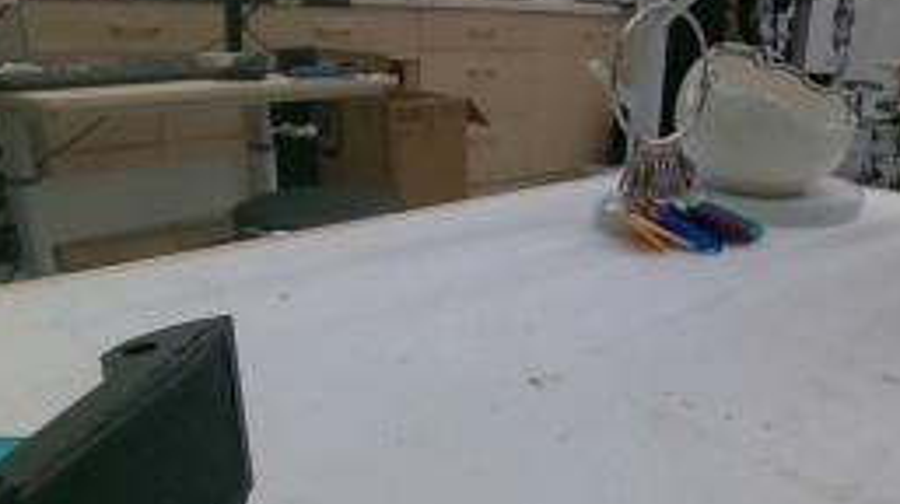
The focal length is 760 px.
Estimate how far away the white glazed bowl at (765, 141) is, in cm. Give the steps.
Real size ~ 10.7 cm
Edge pixels: (707, 105), (836, 167)
Size in the image = sqrt((836 - 707)**2 + (167 - 105)**2) = 143 px
Distance from the camera = focal length * real size / size in the image = 760 * 10.7 / 143 = 56.9 cm
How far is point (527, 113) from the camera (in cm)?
318.3
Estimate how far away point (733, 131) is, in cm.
55.0
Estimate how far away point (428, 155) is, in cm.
237.9
